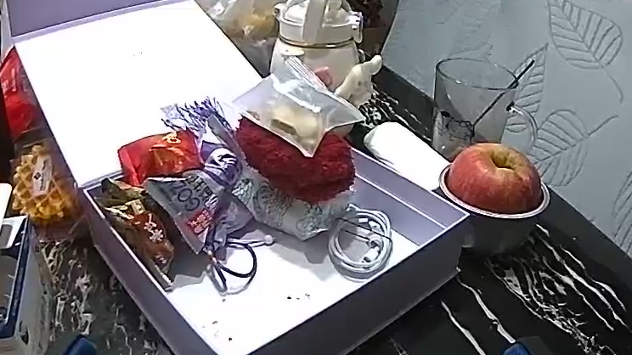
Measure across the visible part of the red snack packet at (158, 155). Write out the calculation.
Real size ≈ 6.6 cm
Opposite edges: (121, 167), (196, 145)
Size in pixels = √((196 − 121)² + (167 − 145)²) = 78 px
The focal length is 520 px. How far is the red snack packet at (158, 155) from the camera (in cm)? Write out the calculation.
Distance = focal length × real size / size in pixels = 520 × 6.6 / 78 = 44.0 cm
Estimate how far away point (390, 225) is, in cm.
44.8
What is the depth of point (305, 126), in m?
0.397
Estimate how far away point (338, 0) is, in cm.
52.5
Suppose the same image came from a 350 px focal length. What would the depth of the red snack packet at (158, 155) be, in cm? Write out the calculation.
Distance = focal length × real size / size in pixels = 350 × 6.6 / 78 = 29.6 cm
